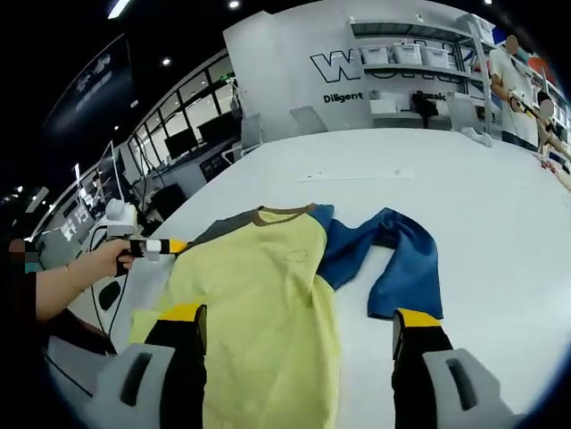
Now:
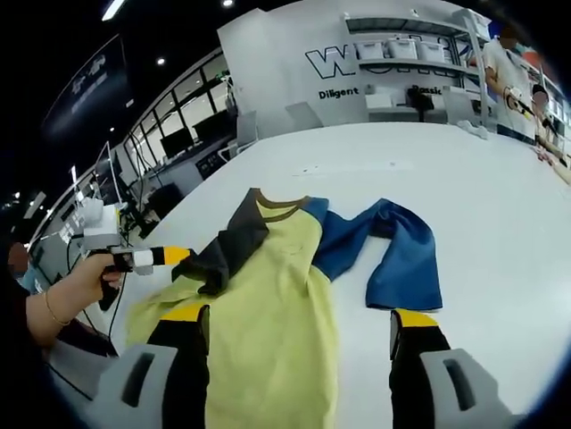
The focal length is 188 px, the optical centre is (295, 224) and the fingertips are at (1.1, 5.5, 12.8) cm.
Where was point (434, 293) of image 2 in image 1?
[435, 304]
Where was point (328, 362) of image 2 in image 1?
[330, 370]
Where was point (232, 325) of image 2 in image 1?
[235, 332]
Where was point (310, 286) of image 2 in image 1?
[314, 295]
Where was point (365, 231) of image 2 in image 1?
[368, 241]
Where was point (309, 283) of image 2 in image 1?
[313, 292]
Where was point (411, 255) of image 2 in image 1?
[414, 265]
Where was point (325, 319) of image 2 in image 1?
[328, 328]
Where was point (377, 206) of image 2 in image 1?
[381, 216]
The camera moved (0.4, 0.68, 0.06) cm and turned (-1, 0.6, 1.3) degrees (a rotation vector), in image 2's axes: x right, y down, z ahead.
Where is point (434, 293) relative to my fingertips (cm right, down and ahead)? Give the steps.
Same point in image 1: (435, 304)
Lens distortion: too large to triangulate
Depth ≈ 15.6 cm
Right of the camera ≈ 15.3 cm
Down from the camera ≈ 7.7 cm
From the fingertips = (right, down, depth) - fingertips = (15.3, 7.7, 15.6) - (1.1, 5.5, 12.8) = (14.2, 2.2, 2.8) cm
Between the fingers? no
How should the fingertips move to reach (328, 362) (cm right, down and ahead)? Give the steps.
Same point in image 1: (330, 370)
Lens distortion: too large to triangulate
Depth ≈ 13.5 cm
Right of the camera ≈ 3.0 cm
Down from the camera ≈ 12.5 cm
From the fingertips = (right, down, depth) - fingertips = (3.0, 12.5, 13.5) - (1.1, 5.5, 12.8) = (1.9, 7.0, 0.7) cm
Between the fingers? no
